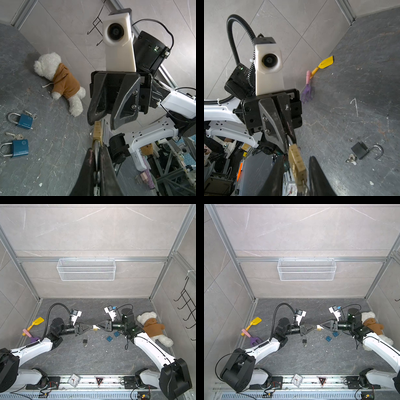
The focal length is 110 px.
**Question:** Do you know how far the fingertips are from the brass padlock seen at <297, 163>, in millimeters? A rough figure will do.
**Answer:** Roughly 3 mm.

